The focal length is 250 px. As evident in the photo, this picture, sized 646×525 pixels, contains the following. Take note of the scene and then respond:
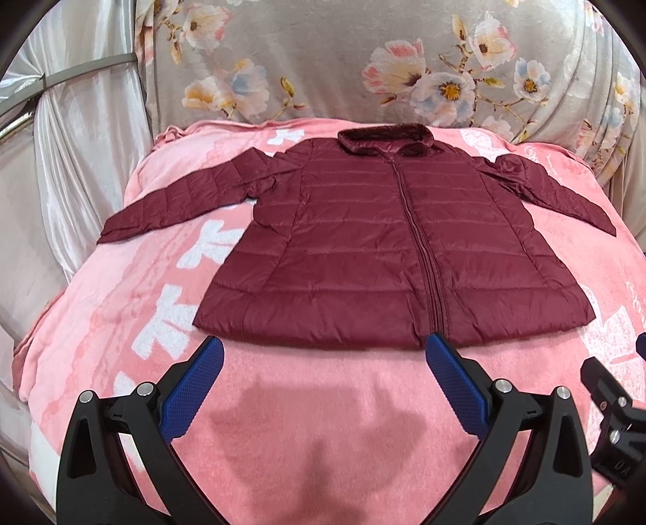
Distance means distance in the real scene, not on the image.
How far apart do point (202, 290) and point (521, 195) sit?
1.993ft

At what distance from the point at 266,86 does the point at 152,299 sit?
2.079 feet

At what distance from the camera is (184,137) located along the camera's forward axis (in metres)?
0.61

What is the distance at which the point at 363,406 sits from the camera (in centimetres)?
18.9

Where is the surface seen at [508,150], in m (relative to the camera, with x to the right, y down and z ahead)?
(0.613, -0.369, 0.588)

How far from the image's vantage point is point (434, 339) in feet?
0.34

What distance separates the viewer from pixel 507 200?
0.36 metres

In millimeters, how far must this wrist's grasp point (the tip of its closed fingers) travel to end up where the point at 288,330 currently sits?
102

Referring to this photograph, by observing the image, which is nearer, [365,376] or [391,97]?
[365,376]

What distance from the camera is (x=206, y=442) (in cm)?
16.5

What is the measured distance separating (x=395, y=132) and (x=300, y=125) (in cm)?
28.9

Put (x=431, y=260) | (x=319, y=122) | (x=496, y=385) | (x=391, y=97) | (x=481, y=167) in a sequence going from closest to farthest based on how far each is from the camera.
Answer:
(x=496, y=385)
(x=431, y=260)
(x=481, y=167)
(x=391, y=97)
(x=319, y=122)

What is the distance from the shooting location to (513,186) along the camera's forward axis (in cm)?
38.9

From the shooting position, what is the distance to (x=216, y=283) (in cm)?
27.2

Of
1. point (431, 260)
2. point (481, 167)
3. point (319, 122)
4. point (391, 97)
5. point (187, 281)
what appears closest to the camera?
point (431, 260)

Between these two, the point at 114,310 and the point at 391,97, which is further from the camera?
the point at 391,97

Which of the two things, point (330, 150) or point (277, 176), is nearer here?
point (277, 176)

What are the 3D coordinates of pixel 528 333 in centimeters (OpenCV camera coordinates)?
(21.6, 7.5, 18.6)

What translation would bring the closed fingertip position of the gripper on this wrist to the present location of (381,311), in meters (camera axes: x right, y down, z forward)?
(0.054, 0.011, 0.092)

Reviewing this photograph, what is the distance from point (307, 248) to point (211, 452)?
256mm

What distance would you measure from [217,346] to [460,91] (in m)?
0.81

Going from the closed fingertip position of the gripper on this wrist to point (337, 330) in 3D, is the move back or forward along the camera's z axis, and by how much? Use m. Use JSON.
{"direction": "forward", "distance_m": 0.088}

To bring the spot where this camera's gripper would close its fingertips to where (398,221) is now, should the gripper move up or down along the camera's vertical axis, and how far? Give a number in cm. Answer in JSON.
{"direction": "up", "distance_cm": 9.2}

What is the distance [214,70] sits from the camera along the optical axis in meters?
0.51

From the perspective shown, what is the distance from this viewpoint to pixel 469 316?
205 millimetres

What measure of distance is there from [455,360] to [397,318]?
13.5 centimetres

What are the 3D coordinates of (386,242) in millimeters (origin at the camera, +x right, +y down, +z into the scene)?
(78, -25, 298)
